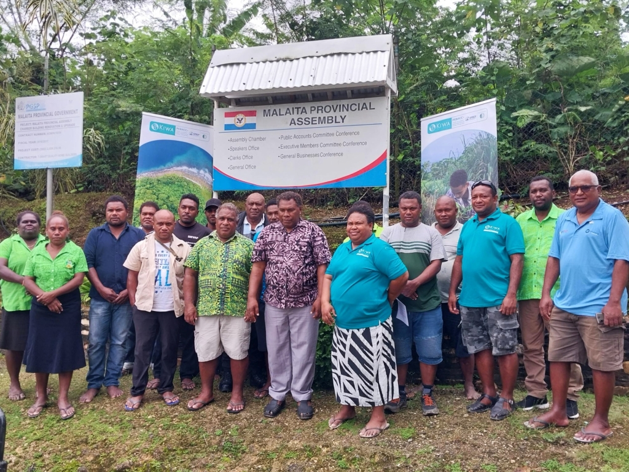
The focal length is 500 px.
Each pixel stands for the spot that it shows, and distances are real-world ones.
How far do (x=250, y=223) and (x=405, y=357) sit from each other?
6.21 feet

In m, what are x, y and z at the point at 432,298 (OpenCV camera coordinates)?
(0.90, 0.48, 3.82)

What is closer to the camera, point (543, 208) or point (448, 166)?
point (543, 208)

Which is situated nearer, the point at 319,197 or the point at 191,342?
the point at 191,342

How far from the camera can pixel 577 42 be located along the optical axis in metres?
6.37

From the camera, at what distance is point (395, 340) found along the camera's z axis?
3.92m

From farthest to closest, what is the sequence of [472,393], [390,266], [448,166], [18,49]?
[18,49], [448,166], [472,393], [390,266]

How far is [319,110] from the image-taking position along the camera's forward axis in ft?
17.6

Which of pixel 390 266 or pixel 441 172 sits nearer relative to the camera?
pixel 390 266

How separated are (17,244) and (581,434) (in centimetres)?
461

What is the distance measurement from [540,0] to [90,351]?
7.32 meters

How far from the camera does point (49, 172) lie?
6.56 metres

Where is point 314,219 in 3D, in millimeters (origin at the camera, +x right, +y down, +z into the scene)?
(4, -229, 7059)

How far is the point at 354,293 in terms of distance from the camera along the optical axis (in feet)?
11.4

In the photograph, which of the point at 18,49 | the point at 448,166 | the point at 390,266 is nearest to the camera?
the point at 390,266

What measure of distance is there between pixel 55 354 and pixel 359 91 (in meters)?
3.80

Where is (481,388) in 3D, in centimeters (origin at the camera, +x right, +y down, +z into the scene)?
(144, 131, 430)

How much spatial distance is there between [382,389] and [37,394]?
2.92m

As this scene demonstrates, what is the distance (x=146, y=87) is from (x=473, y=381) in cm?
692

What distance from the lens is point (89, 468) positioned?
336 centimetres

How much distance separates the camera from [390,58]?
206 inches

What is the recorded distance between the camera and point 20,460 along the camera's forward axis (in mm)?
3510

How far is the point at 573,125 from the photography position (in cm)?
623
